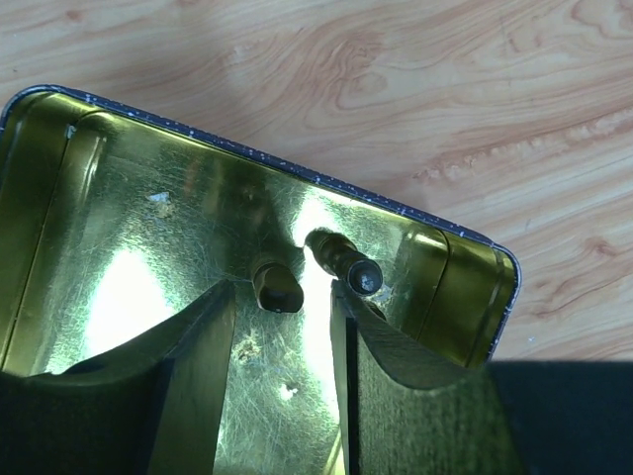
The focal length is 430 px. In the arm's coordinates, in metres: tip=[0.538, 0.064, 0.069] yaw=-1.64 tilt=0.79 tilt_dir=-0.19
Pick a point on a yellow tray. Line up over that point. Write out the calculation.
Yellow tray: pixel (132, 208)
Spot straight below the gripper: (281, 290)
Gap right in the image ≈ -0.058 m
Gap up in the image ≈ 0.028 m
Image right, in the arm's axes = (cos(yaw), sin(yaw)) = (cos(-1.64), sin(-1.64)) = (-0.069, -0.998)
Image up, in the arm's axes = (-sin(yaw), cos(yaw)) = (0.998, -0.069)
Move = gap right × image right + gap up × image up = -0.058 × (-0.069, -0.998) + 0.028 × (0.998, -0.069) = (0.032, 0.056) m
Goal = tip + move = (0.538, 0.064) + (0.032, 0.056) = (0.570, 0.120) m
Distance to move = √(0.032² + 0.056²) = 0.064 m
Lined up before moving (within 0.02 m)? 0.064 ≥ 0.02, so no
